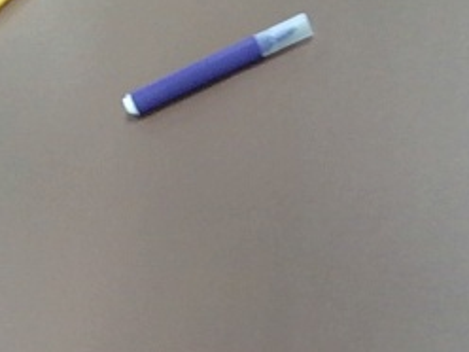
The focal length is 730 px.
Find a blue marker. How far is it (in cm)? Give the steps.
Location: (288, 33)
Opposite edges: (127, 109), (308, 23)
Span in the image = √((308 − 127)² + (109 − 23)²) = 200 px
True span ≈ 13.2 cm
Depth = focal length × true span ÷ span in the image = 730 × 13.2 ÷ 200 = 48.2 cm
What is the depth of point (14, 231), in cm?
47.5
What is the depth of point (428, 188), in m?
0.390
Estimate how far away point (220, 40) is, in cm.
50.9
